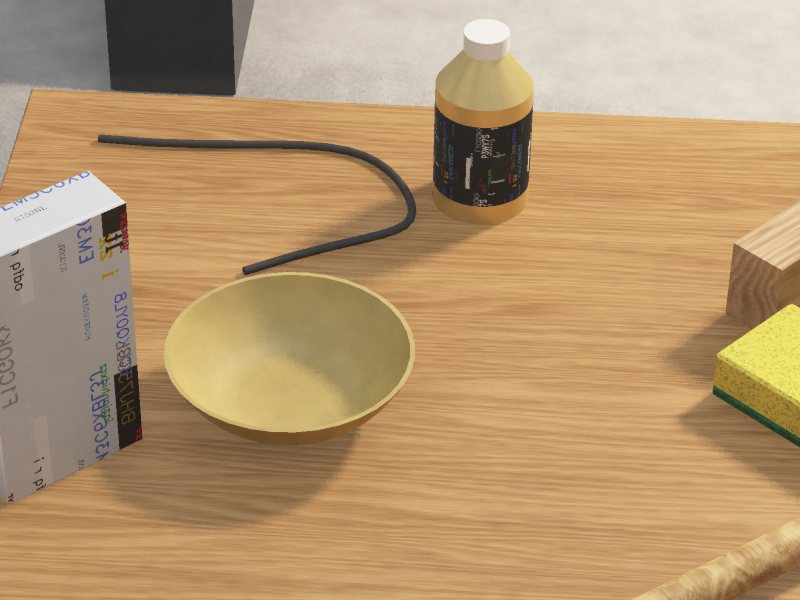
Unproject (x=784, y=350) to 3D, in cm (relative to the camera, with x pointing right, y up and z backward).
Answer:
(23.5, -3.1, -153.2)

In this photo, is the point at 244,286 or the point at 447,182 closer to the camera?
the point at 244,286

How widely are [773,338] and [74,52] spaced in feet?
5.806

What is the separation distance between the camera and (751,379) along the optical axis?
4.971ft

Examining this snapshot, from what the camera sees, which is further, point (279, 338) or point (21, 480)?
point (279, 338)

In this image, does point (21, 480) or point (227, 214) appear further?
point (227, 214)

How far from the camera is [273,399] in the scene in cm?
153.4

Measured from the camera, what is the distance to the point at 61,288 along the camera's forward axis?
1402 millimetres

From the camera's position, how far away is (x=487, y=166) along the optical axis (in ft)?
5.425

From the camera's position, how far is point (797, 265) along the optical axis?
5.136 ft

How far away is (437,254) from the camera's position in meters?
1.657

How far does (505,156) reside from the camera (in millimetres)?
1652

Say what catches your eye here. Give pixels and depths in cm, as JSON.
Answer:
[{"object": "bowl", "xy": [289, 356], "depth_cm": 156.6}]

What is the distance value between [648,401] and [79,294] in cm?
36.4

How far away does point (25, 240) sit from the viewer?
4.495 ft

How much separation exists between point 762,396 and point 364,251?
296 mm

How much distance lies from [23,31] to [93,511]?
1.819 m

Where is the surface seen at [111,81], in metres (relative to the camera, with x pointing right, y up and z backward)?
(-0.354, 0.268, -3.079)
